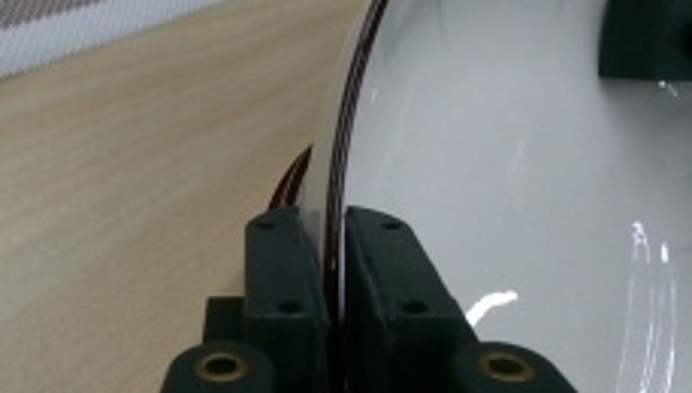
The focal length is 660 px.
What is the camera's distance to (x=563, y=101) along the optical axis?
188 mm

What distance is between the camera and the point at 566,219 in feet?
0.612

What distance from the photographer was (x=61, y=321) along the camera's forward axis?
137 mm

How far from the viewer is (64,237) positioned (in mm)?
150

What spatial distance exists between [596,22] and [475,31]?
44mm

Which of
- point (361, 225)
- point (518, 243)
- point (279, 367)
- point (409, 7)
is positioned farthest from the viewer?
point (518, 243)

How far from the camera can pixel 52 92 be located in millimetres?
172

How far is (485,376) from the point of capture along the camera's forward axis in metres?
0.067

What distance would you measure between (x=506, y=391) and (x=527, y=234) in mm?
117

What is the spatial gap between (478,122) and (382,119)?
0.125 feet

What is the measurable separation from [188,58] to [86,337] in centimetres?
10.8

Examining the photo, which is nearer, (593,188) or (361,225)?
(361,225)

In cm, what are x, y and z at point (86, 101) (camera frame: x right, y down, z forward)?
(-7.3, -2.7, 17.8)

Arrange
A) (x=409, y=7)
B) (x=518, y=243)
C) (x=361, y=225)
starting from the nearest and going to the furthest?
(x=361, y=225) < (x=409, y=7) < (x=518, y=243)

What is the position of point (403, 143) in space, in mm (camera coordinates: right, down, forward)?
(12, -11, 146)

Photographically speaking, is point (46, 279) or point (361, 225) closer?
point (361, 225)

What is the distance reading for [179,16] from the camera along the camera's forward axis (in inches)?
8.84

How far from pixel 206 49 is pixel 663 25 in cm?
13.6

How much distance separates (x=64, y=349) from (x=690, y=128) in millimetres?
184

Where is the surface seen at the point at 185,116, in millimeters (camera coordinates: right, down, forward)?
(-49, -25, 198)

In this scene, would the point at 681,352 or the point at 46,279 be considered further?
the point at 681,352

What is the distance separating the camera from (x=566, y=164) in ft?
0.618

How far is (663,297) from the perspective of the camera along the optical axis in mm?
195
